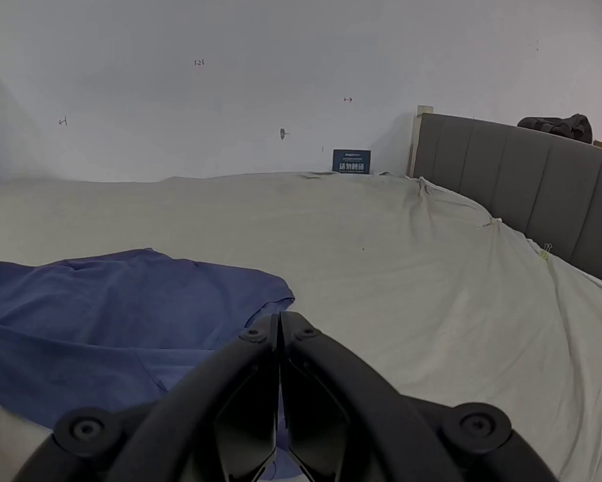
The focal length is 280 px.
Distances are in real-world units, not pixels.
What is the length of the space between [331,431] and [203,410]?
4.0 cm

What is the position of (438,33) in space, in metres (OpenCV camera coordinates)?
(0.681, -0.944, 0.944)

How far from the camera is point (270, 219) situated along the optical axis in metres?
0.680

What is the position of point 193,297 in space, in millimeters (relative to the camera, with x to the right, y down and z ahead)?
(-162, 90, 396)

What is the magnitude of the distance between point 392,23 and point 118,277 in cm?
132.6

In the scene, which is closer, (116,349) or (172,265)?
(116,349)

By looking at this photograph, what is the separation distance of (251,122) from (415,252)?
793mm

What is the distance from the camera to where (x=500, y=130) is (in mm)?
635

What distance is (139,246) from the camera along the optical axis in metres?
0.515

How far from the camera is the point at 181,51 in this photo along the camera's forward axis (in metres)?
0.808

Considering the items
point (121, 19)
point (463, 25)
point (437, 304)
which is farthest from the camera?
point (463, 25)

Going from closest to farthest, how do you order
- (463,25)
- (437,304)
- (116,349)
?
(116,349) < (437,304) < (463,25)

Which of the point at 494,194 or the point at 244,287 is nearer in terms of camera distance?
the point at 244,287

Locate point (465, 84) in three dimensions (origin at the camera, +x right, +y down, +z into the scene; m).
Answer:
(0.862, -0.755, 1.088)

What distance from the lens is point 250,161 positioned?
1.075 metres

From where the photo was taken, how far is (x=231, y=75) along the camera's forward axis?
89.7 centimetres

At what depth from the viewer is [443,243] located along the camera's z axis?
23.43 inches

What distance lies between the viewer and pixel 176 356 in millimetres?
302

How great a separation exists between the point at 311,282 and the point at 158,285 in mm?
253

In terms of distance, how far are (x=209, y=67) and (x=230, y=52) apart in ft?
0.321

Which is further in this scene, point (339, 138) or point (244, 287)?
point (339, 138)

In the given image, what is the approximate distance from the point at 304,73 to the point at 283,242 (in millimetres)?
758

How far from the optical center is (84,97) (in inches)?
31.01
